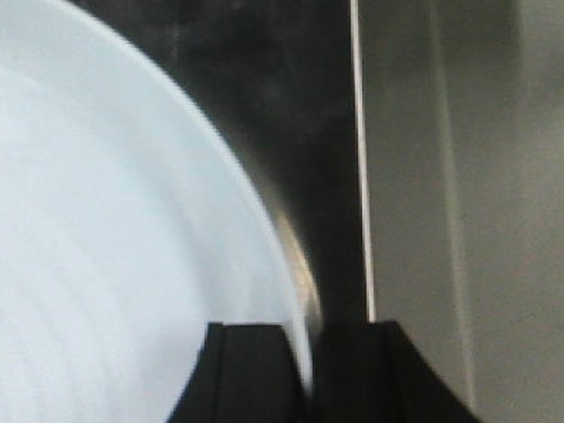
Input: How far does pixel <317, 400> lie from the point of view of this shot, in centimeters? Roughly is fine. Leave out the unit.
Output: 10
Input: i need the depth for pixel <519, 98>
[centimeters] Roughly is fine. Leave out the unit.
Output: 91
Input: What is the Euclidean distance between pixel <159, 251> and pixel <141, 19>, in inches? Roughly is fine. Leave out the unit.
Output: 2
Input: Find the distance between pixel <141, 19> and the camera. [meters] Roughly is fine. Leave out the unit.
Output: 0.15
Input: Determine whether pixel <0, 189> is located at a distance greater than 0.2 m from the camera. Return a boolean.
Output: False
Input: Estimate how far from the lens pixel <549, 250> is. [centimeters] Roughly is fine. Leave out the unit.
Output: 93
